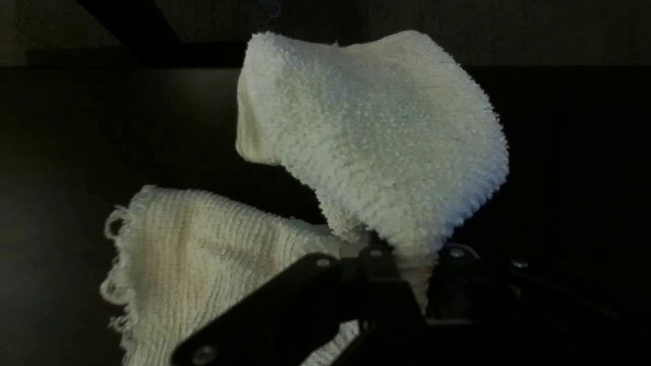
1. What distance is the spot at (119,208) from the camera at?
[1] 11.3 centimetres
[2] 23.9 centimetres
[2] 23.9 centimetres
2. Can you tell how far the spot at (35,170) is from the camera?
[1] 2.5 centimetres
[2] 11.2 centimetres
[3] 5.2 centimetres
[4] 23.9 centimetres
[4] 23.9 centimetres
3. Measure how much further back the spot at (541,18) is relative to the spot at (177,112).
[1] 145.0 centimetres
[2] 77.0 centimetres
[2] 77.0 centimetres
4. How far off is the spot at (547,38) from whoever took this picture?
[1] 102.2 centimetres
[2] 58.5 centimetres
[1] 102.2 centimetres
